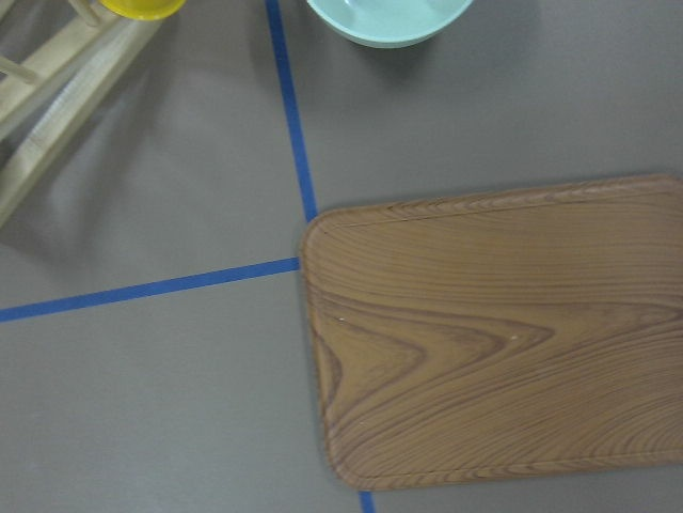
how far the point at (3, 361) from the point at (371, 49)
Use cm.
38.4 centimeters
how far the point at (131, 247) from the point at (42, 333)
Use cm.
10.2 centimeters
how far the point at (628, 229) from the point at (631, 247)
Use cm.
1.4 centimeters
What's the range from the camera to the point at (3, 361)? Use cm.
40.0 centimeters
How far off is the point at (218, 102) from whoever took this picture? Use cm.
38.6 centimeters
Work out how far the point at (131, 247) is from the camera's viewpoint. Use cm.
39.2 centimeters
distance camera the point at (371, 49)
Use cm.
38.0 centimeters
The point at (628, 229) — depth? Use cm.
36.6 centimeters
